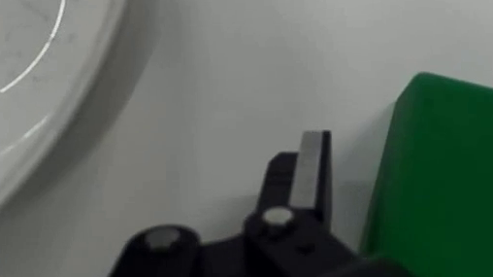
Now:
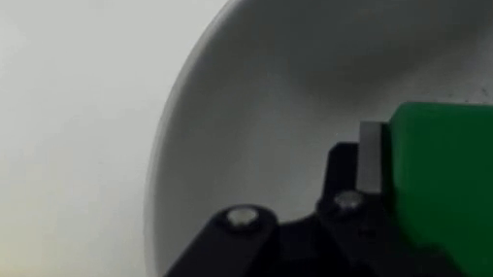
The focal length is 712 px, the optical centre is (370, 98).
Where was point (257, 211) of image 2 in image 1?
on the gripper
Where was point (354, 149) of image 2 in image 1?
on the gripper
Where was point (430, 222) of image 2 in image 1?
moved
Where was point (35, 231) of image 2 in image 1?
out of view
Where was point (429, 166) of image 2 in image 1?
moved
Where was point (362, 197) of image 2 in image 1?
on the gripper
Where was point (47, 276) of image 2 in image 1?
out of view
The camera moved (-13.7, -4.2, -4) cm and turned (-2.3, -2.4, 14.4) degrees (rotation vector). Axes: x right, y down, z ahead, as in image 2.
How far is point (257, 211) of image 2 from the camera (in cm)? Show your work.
Same point in image 1: it moves with the camera, so can't triangulate
Estimated depth ≈ 12.0 cm
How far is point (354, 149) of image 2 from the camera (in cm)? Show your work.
Same point in image 1: it moves with the camera, so can't triangulate
Estimated depth ≈ 15.7 cm
